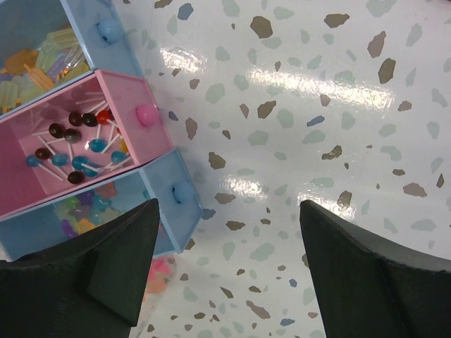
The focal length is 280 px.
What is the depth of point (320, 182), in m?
0.263
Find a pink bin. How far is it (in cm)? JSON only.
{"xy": [27, 186], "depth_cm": 29.0}
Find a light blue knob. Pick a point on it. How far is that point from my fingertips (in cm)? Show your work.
Where the fingertips would meet: at (228, 206), depth ≈ 14.9 cm
Light blue knob: at (182, 189), depth ≈ 24.2 cm
Forward = object depth - fingertip depth = 24.2 - 14.9 = 9.3 cm
Right of the fingertips ≈ -4.1 cm
Down from the fingertips ≈ -0.4 cm
Total distance = sqrt(forward^2 + right^2 + down^2) = sqrt(9.3^2 + (-4.1)^2 + (-0.4)^2) = 10.2 cm
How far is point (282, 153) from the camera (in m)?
0.262
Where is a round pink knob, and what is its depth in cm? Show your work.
Pixel: (148, 114)
Opposite edges: (138, 119), (157, 109)
Apparent span = sqrt((157 - 138)^2 + (119 - 109)^2) = 21 px
Physical span ≈ 1.9 cm
Distance = focal length * physical span / apparent span = 280 * 1.9 / 21 = 25.3 cm
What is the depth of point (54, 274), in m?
0.062
